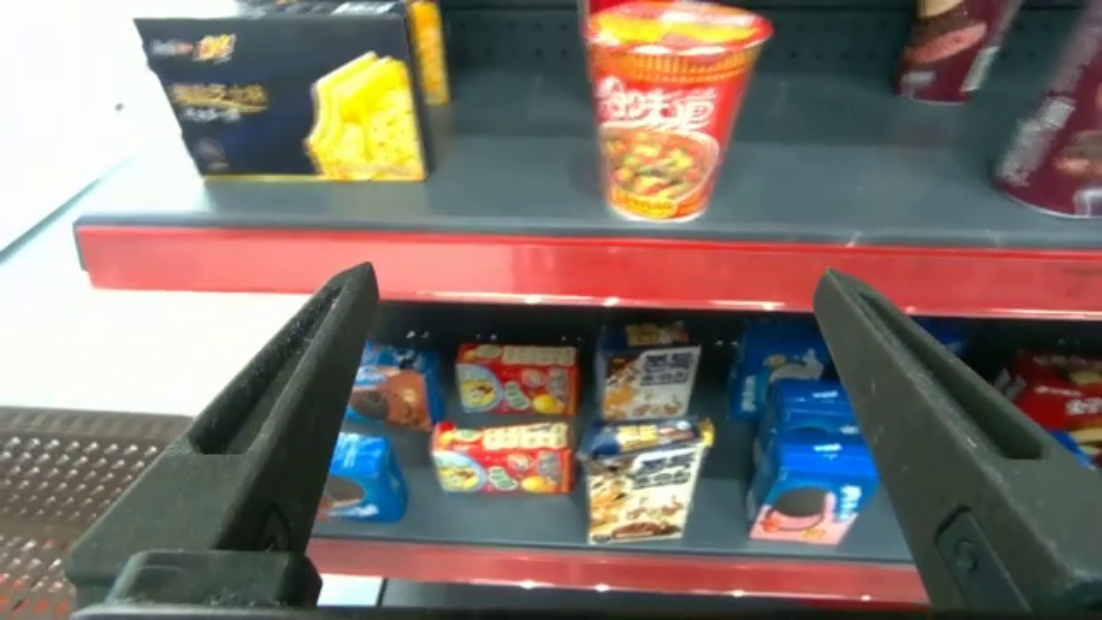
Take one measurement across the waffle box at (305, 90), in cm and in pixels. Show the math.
Real size ~ 14.8 cm
Edges: (164, 90), (420, 90)
Size in pixels = 420 - 164 = 256 px
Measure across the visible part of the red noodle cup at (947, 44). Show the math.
Real size ~ 6.1 cm
Edges: (912, 34), (993, 57)
Size in pixels = sqrt((993 - 912)**2 + (57 - 34)**2) = 84 px
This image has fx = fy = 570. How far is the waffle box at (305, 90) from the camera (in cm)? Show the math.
Distance = focal length * real size / size in pixels = 570 * 14.8 / 256 = 33.0 cm
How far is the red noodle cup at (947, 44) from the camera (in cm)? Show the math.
Distance = focal length * real size / size in pixels = 570 * 6.1 / 84 = 41.4 cm
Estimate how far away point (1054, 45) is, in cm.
50.1
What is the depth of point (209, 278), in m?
0.328
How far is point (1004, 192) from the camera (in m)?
0.343
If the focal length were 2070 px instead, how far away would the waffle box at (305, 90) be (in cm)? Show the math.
Distance = focal length * real size / size in pixels = 2070 * 14.8 / 256 = 119.7 cm
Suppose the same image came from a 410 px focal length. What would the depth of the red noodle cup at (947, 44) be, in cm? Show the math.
Distance = focal length * real size / size in pixels = 410 * 6.1 / 84 = 29.8 cm
